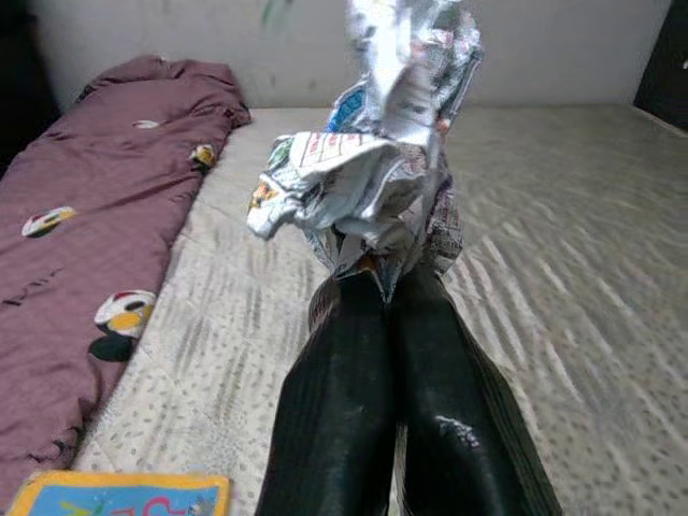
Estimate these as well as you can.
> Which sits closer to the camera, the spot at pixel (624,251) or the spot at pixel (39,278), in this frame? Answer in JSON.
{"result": "spot at pixel (39,278)"}
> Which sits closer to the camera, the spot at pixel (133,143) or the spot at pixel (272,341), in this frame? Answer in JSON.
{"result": "spot at pixel (272,341)"}
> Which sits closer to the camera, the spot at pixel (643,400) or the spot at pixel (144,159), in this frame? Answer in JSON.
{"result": "spot at pixel (643,400)"}
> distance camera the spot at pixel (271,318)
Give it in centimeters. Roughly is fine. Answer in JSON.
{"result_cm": 61}
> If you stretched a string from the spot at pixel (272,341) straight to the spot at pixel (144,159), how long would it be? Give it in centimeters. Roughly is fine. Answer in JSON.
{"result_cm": 59}
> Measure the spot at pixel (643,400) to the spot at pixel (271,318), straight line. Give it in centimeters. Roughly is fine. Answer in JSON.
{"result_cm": 47}
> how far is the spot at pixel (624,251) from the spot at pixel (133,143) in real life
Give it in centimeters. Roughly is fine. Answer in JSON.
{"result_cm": 102}
